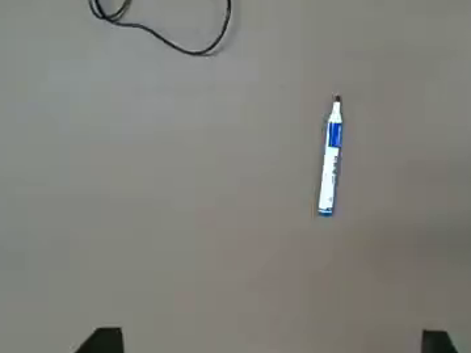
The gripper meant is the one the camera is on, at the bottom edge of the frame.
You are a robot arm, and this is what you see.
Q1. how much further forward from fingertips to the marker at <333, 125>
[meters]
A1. About 0.43 m, forward only.

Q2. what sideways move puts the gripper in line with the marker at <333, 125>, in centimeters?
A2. About 4 cm to the right, I think.

